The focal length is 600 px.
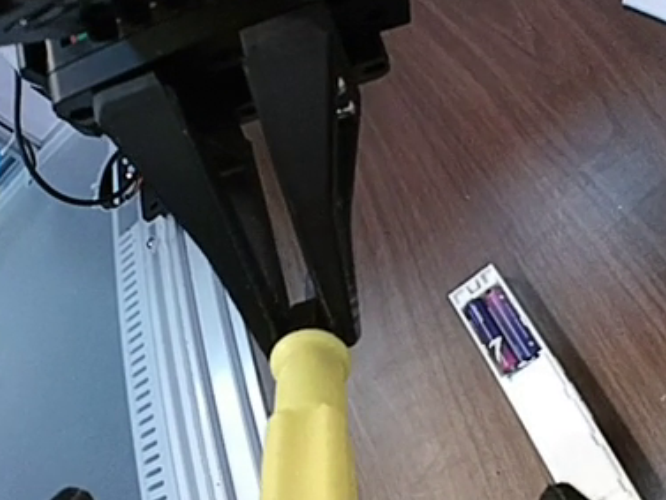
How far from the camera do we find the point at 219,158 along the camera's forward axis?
13.6 cm

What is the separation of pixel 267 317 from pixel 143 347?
36.5 centimetres

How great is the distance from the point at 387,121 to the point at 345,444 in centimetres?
34.4

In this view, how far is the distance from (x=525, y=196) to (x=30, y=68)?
0.28m

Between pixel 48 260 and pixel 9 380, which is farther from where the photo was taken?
pixel 48 260

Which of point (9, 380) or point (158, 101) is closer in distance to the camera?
point (158, 101)

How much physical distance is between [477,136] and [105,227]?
386 mm

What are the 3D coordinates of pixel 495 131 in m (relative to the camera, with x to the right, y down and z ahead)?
(0.105, -0.075, 0.370)

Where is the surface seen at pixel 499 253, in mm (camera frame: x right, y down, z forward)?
(95, 3, 336)

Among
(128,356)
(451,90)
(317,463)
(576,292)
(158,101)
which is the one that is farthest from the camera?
(128,356)

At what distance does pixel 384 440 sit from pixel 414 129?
209mm

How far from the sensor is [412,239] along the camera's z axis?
0.37 meters

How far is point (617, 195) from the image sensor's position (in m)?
0.31

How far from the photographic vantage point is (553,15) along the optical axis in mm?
377

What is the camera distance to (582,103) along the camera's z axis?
340 mm

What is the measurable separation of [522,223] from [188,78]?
249 mm

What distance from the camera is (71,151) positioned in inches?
27.76

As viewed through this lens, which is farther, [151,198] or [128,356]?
[151,198]

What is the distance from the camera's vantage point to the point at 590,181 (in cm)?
31.9

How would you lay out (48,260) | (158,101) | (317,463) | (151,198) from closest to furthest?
1. (317,463)
2. (158,101)
3. (151,198)
4. (48,260)

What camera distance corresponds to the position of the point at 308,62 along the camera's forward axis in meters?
0.12

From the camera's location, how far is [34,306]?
0.60m

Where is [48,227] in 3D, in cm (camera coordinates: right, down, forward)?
(-33.7, -2.4, 65.6)
